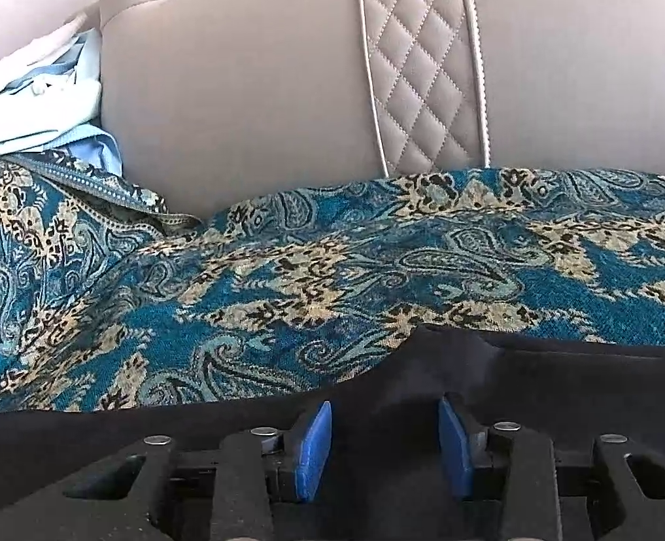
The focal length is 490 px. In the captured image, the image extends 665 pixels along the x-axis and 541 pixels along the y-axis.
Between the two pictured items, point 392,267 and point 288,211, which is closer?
point 392,267

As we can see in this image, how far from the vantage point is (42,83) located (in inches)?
19.14

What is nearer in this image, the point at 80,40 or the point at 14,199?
the point at 14,199

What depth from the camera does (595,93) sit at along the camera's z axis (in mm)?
318

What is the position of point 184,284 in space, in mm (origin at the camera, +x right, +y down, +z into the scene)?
(-102, 9, 328)

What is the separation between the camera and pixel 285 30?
379 mm

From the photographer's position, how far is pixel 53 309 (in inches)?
13.95

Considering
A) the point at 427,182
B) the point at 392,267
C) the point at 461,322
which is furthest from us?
the point at 427,182

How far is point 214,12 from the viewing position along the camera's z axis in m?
0.406

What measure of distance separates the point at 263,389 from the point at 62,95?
447 mm

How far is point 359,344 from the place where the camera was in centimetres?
22.1

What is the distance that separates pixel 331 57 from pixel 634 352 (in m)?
0.320

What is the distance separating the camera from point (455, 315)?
8.64 inches

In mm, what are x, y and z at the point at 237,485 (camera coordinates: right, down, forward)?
(-17, 37, 78)

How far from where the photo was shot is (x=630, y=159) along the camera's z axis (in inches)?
12.86

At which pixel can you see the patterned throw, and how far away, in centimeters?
[325,271], 29.1 centimeters

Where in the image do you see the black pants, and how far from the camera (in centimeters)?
[651, 396], 12.0 centimeters

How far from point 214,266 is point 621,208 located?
287 millimetres

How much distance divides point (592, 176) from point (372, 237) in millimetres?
175
